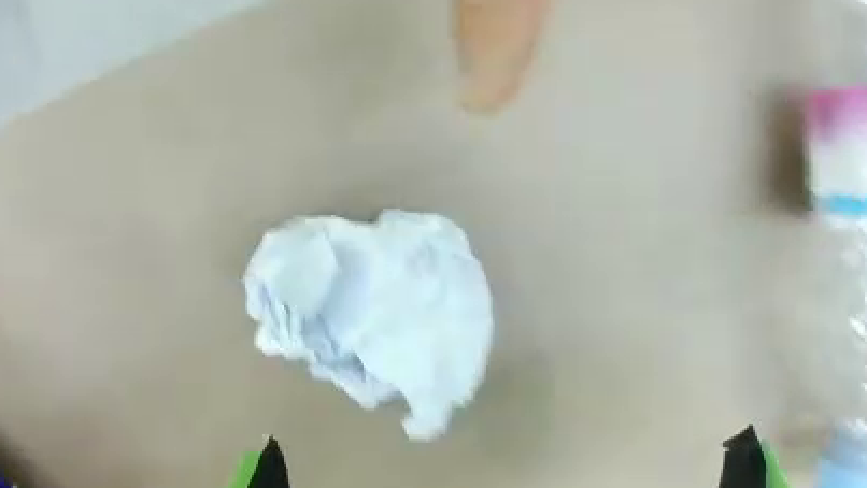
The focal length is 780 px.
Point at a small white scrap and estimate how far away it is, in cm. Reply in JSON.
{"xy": [381, 304], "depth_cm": 17.4}
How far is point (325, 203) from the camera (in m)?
0.200
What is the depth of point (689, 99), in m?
0.204
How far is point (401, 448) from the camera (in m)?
0.210
